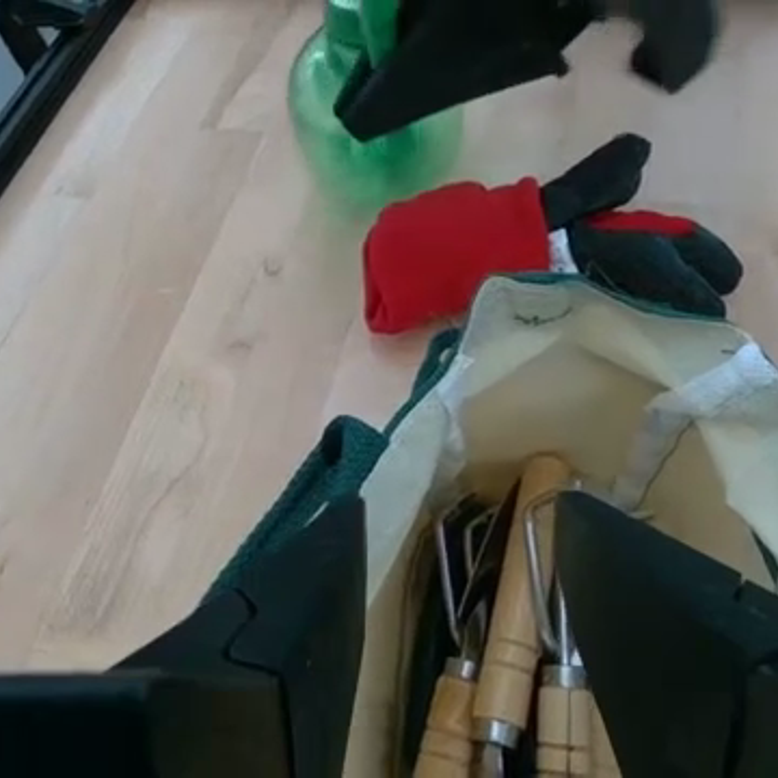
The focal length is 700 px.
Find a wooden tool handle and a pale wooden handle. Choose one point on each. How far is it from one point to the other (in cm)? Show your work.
Wooden tool handle: pixel (511, 640), depth ≈ 20.8 cm
Pale wooden handle: pixel (565, 703), depth ≈ 20.4 cm
Offset across the image ≈ 2.3 cm
Depth offset = 20.8 - 20.4 = 0.4 cm
Total distance = √(offset across the image² + depth offset²) = √(2.3² + 0.4²) = 2.3 cm
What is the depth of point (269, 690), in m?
0.06
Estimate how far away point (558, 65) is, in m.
0.24
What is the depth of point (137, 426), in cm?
34.3
